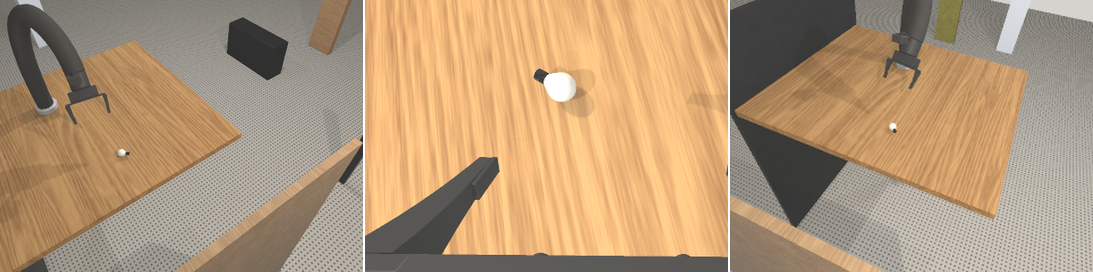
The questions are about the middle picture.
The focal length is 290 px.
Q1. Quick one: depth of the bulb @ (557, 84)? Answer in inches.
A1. about 10.5 in

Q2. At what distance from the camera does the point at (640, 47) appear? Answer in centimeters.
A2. about 27.9 cm

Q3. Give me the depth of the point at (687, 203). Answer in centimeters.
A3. about 23.4 cm

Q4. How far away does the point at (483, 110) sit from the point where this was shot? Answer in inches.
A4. about 12.2 in

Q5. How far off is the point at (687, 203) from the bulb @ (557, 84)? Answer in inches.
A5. about 6.1 in

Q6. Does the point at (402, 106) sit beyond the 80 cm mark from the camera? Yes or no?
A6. no

